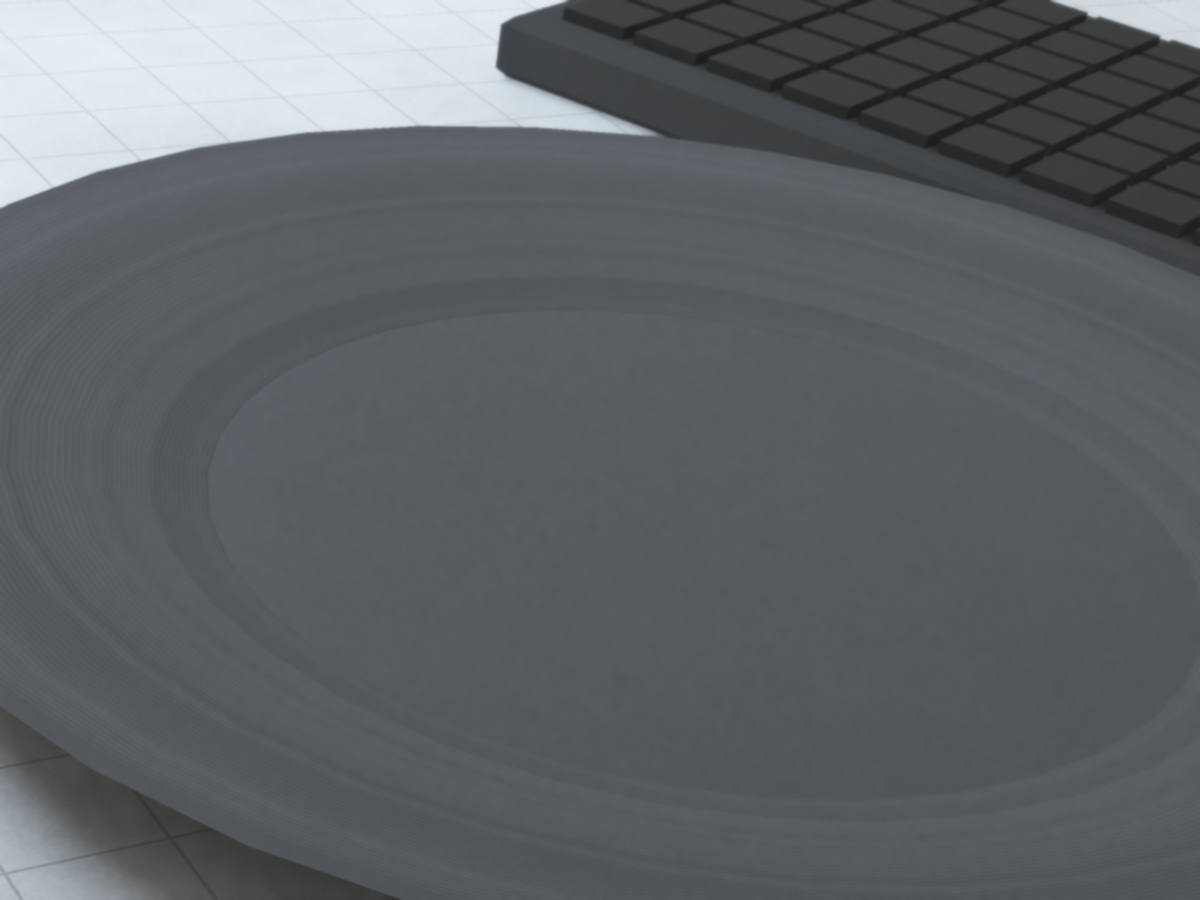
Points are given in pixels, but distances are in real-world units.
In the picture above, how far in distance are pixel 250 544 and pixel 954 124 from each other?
0.742 ft

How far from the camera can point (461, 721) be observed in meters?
0.384

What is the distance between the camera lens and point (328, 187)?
0.521 metres

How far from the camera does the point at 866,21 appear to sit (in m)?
0.648

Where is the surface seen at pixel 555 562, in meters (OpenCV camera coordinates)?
(-0.007, 0.017, 0.427)

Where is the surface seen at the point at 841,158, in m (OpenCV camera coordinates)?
(0.049, -0.059, 0.584)

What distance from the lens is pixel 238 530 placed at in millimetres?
422

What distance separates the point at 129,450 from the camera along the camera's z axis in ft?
1.418

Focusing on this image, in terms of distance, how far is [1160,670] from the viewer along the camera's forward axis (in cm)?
42.2

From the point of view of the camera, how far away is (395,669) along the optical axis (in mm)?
393

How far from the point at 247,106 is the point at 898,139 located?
13.4 centimetres

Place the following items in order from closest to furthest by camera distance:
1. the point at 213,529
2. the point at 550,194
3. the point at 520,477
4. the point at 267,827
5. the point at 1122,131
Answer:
1. the point at 267,827
2. the point at 213,529
3. the point at 520,477
4. the point at 550,194
5. the point at 1122,131

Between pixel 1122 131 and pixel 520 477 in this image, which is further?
pixel 1122 131

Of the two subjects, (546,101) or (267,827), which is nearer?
(267,827)

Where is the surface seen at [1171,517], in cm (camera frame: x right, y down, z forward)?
(9.3, 1.1, 46.7)

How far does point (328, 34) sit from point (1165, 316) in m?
0.214

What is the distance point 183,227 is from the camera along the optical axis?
497mm

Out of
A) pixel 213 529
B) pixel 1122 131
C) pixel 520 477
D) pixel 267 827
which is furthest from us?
pixel 1122 131

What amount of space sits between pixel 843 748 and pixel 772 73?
0.244 meters

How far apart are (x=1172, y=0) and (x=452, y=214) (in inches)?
11.88

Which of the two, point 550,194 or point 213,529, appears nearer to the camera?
point 213,529

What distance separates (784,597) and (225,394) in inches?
3.88

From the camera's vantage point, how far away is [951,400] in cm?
49.8
